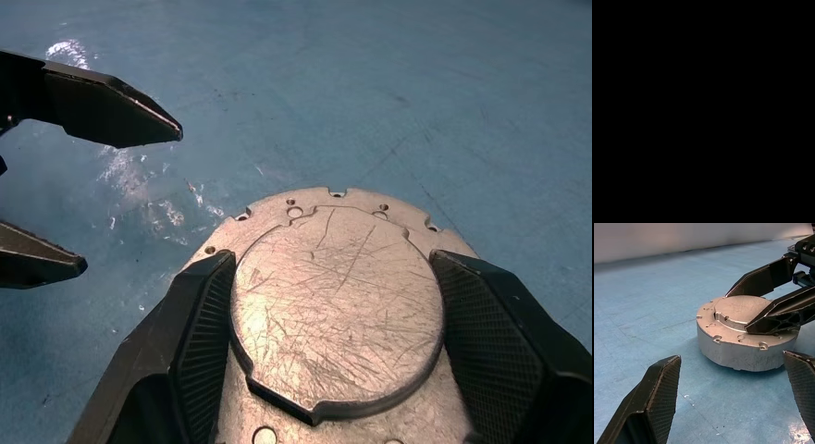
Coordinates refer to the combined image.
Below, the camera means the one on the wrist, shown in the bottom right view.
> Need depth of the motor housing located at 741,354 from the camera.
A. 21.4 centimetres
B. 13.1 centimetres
B.
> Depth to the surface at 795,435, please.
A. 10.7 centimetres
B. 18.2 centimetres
A.
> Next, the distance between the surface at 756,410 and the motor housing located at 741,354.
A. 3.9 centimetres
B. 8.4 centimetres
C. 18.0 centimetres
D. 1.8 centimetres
A.
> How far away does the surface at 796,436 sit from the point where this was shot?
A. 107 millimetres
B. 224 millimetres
A.
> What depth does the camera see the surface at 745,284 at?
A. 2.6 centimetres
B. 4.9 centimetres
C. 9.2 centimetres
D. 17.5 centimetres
D.
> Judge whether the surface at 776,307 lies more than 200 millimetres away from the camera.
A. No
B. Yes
A.
